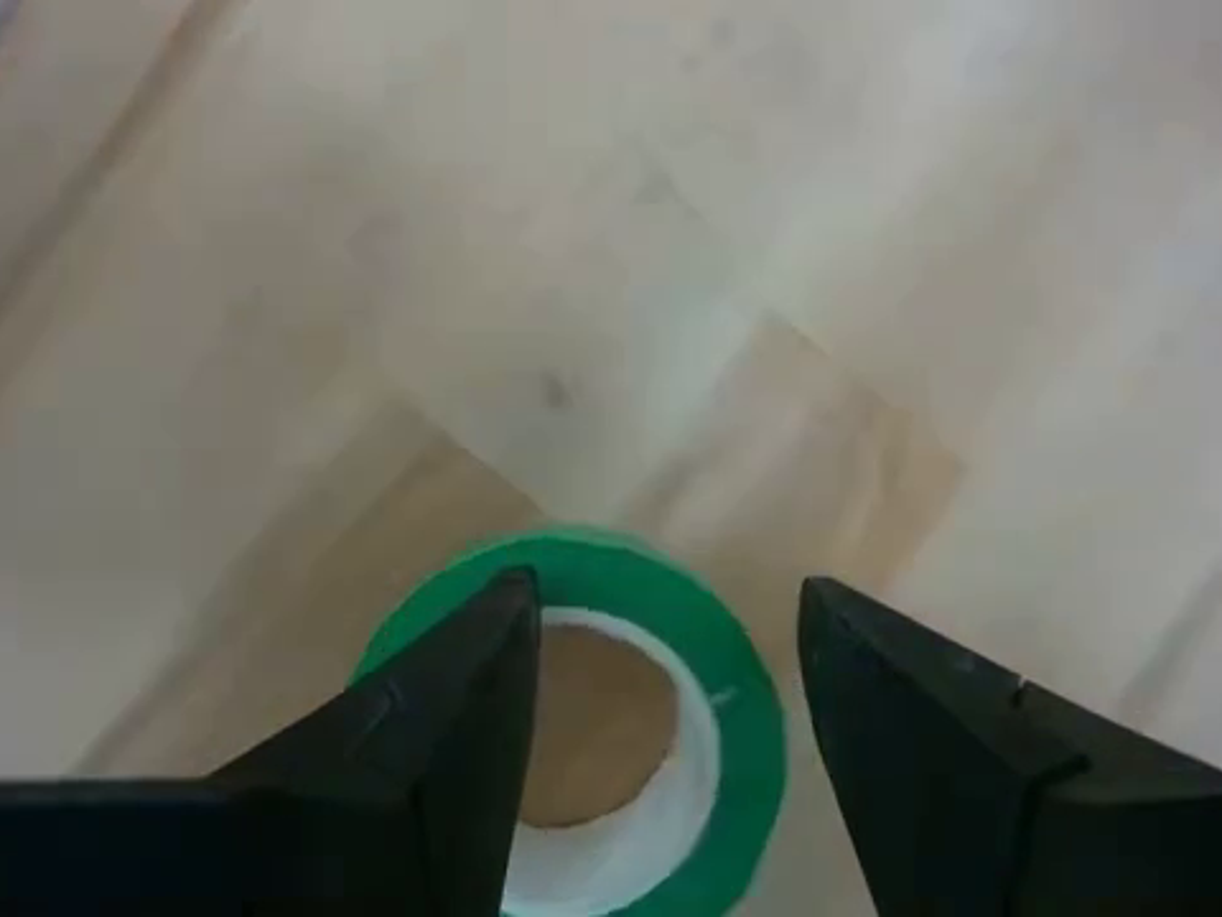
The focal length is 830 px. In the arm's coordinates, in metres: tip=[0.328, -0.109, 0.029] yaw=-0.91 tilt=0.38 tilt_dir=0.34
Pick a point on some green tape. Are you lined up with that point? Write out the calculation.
Green tape: at (602, 571)
Where the gripper would land: (662, 603)
Error right in the image: about -0.008 m
Error up in the image: about 0.004 m
Image right, in the arm's axes = (cos(yaw), sin(yaw)) = (cos(-0.91), sin(-0.91)) = (0.614, -0.790)
Image up, in the arm's axes = (-sin(yaw), cos(yaw)) = (0.790, 0.614)
Move = error right * image right + error up * image up = -0.008 * (0.614, -0.790) + 0.004 * (0.790, 0.614) = (-0.002, 0.009) m
New position = tip + move = (0.328, -0.109) + (-0.002, 0.009) = (0.326, -0.100) m
Length of the move = sqrt((-0.002)^2 + 0.009^2) = 0.009 m
Lined up (within 0.02 m)? 0.009 < 0.02, so yes
